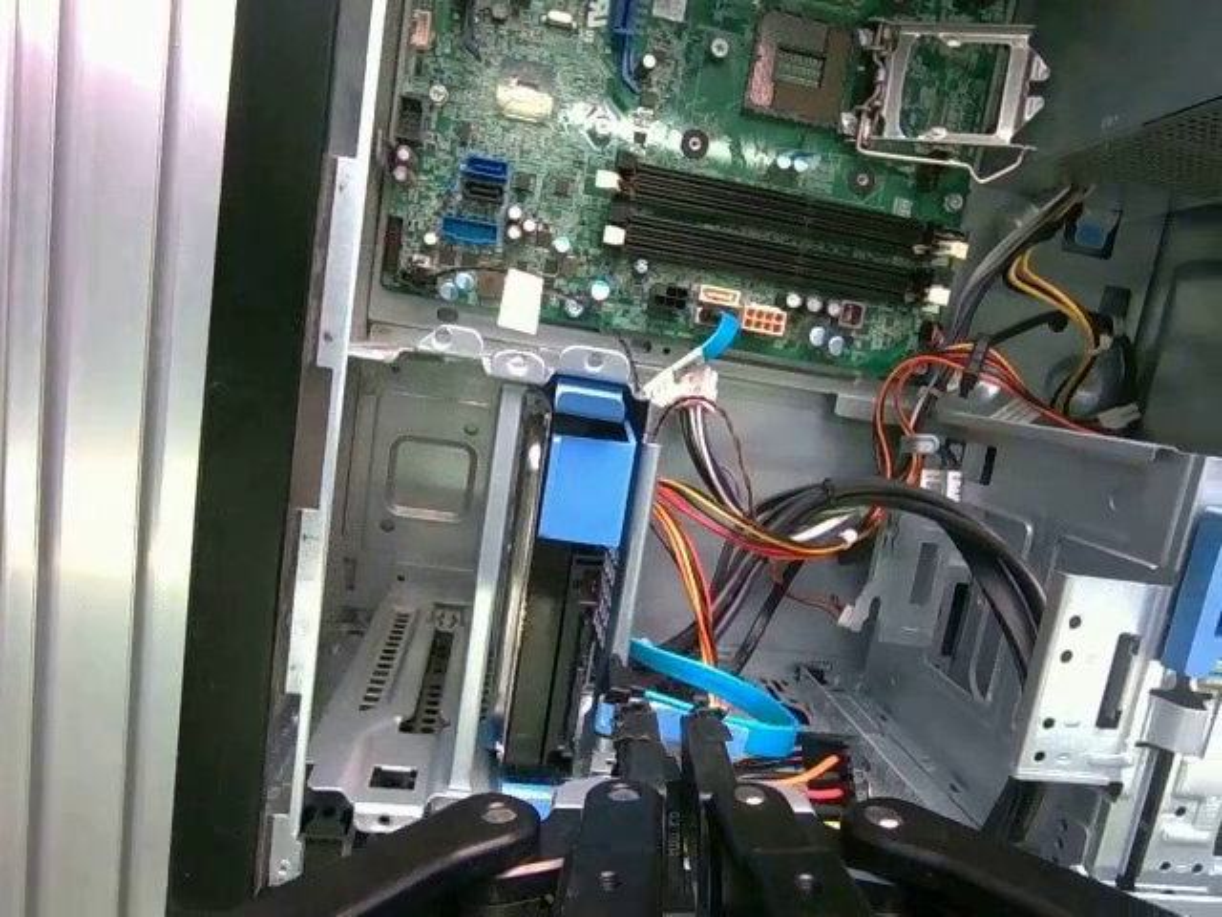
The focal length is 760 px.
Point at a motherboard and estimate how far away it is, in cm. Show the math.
Pixel: (613, 167)
Edge pixels: (393, 121), (967, 191)
Size in pixels = √((967 − 393)² + (191 − 121)²) = 578 px
Real size ≈ 25.3 cm
Depth = focal length × real size ÷ size in pixels = 760 × 25.3 ÷ 578 = 33.3 cm
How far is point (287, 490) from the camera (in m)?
0.167
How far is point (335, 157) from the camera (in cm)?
16.2
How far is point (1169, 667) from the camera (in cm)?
21.3
